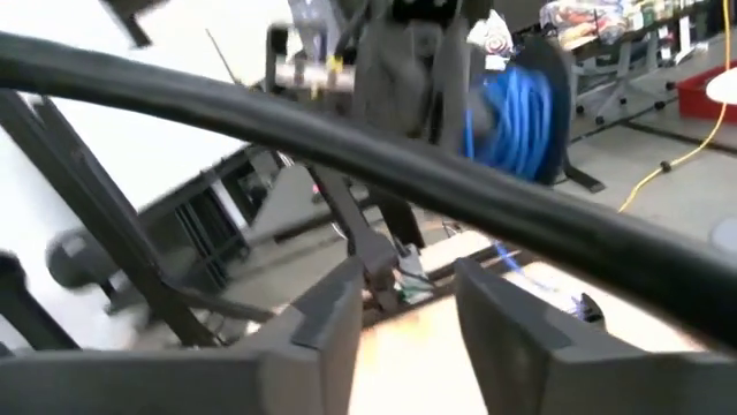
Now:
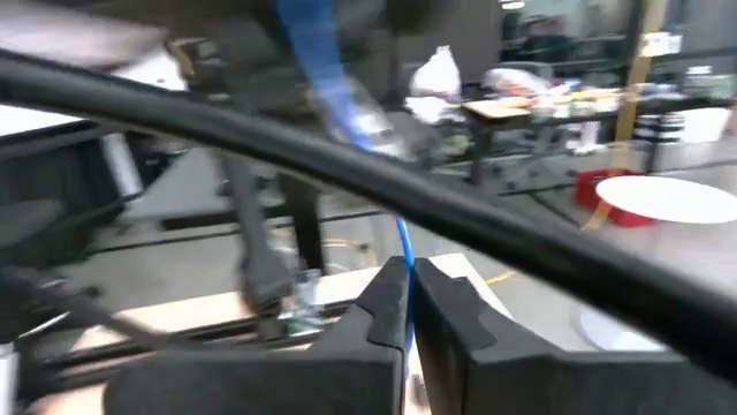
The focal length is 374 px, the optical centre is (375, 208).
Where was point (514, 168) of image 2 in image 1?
[598, 102]
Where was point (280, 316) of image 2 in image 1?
[395, 286]
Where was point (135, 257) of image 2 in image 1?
[260, 280]
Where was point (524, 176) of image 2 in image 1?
[613, 107]
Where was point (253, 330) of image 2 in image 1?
[373, 306]
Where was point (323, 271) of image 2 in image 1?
[419, 244]
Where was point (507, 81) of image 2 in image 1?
[565, 10]
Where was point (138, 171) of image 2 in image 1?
[243, 207]
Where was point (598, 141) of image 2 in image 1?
[694, 40]
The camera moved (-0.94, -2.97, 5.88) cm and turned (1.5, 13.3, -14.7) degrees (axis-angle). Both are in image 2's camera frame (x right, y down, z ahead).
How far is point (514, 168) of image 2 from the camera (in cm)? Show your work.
In image 1: (598, 102)
Lens distortion: small
With the camera's turn undone = (598, 102) rotated by (-1.5, -13.3, 14.7) degrees = (508, 166)
Disparity in x = 508 - 514 = -6 px, too small to triangulate
Depth by eye ~ 353.5 cm
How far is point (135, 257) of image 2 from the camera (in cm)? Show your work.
In image 1: (260, 280)
Lens distortion: small
With the camera's turn undone = (260, 280) rotated by (-1.5, -13.3, 14.7) degrees = (137, 252)
Disparity in y = 252 - 257 = -5 px, too small to triangulate
Depth by eye ~ 250.3 cm
